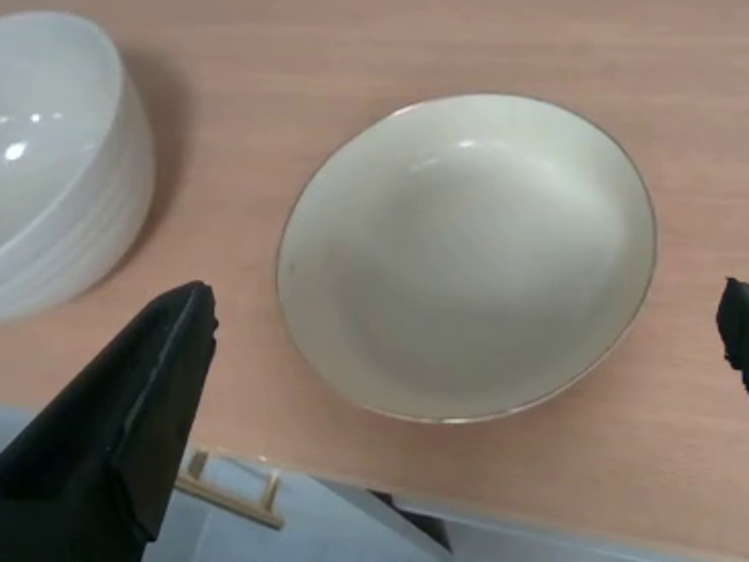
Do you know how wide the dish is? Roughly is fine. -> approximately 143 mm
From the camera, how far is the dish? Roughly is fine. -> approximately 274 mm
